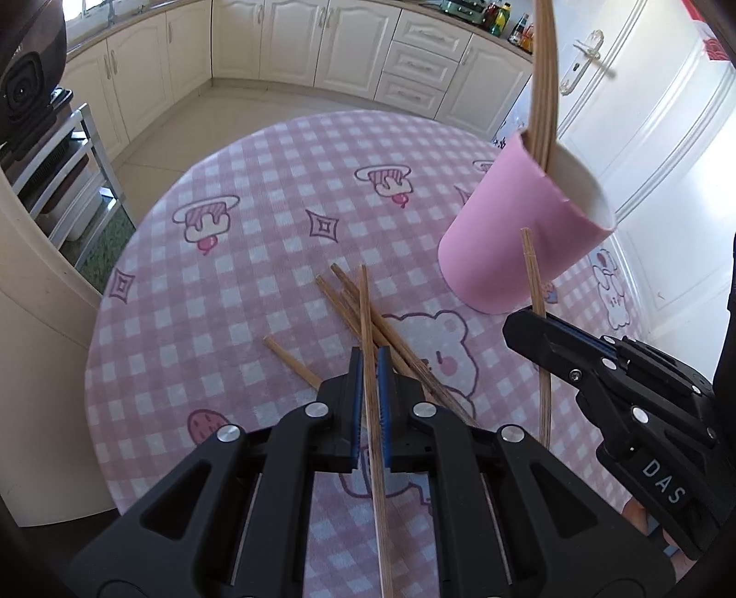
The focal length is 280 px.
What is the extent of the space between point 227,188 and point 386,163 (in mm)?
140

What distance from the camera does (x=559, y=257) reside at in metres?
0.127

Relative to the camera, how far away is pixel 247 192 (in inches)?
7.65

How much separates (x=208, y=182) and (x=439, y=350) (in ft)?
0.698

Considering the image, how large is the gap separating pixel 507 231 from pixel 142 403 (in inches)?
8.86

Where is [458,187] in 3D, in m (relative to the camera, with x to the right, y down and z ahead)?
(0.085, -0.092, 0.253)

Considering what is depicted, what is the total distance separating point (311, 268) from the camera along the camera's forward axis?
0.177 metres

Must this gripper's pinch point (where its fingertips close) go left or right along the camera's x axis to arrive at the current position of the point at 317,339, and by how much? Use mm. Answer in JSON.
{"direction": "left", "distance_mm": 30}

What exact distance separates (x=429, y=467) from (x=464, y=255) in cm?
13.6

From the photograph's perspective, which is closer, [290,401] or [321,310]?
[290,401]

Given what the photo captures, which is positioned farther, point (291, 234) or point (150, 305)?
point (291, 234)

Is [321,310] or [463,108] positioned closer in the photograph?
[321,310]

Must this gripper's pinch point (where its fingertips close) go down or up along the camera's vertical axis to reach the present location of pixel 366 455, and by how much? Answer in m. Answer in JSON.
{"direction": "down", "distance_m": 0.057}

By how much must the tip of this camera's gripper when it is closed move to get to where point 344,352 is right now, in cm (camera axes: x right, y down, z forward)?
(-1.5, 0.4, 2.7)

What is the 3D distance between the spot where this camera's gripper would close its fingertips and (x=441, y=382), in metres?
0.059

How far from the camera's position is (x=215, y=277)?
0.159 meters

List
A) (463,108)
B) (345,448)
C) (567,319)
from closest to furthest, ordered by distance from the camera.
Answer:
(345,448), (567,319), (463,108)

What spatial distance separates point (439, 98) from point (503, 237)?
1.713 meters

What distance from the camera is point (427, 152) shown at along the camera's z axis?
0.270m

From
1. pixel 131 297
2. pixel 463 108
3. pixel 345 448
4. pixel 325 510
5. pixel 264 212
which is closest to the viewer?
pixel 345 448

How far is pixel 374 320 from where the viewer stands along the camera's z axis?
0.548 feet

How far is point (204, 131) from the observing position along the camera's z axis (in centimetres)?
118.8

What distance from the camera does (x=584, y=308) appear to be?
0.737ft

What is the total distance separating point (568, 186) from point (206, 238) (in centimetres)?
24.8

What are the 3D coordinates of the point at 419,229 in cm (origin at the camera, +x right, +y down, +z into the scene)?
(3.8, -4.2, 21.4)

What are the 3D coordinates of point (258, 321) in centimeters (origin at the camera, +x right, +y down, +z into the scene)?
(-6.4, 2.2, 15.3)

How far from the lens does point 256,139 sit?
22.7 cm
